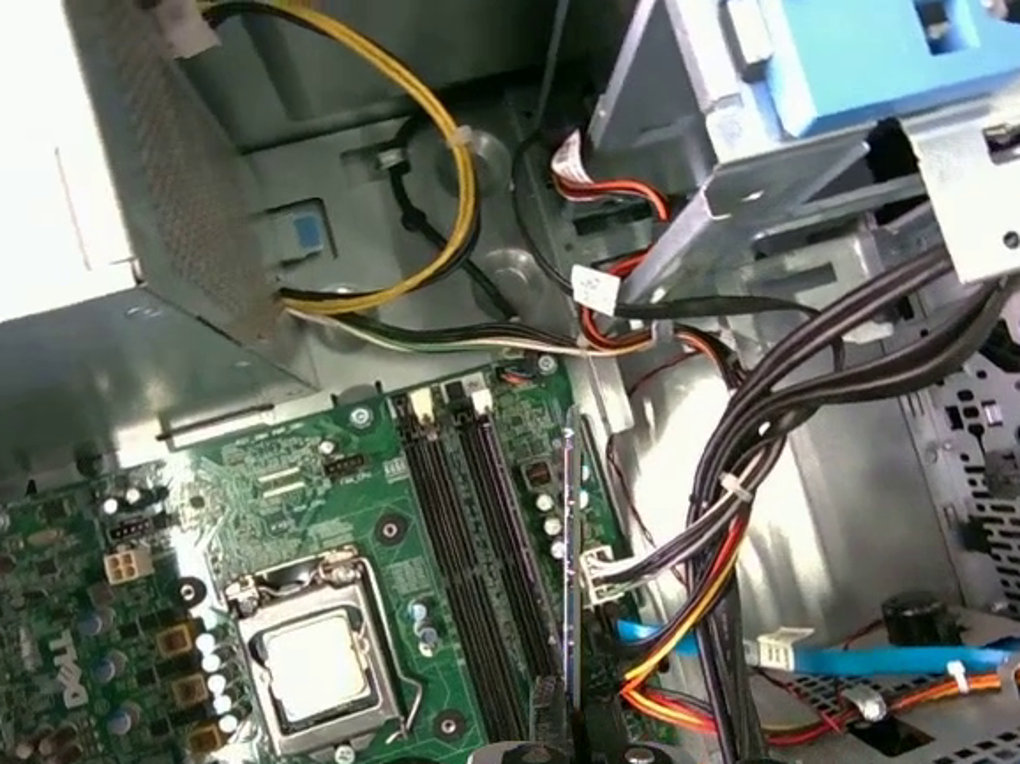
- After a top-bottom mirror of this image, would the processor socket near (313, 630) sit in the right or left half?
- Left.
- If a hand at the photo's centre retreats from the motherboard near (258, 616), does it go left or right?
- Right.
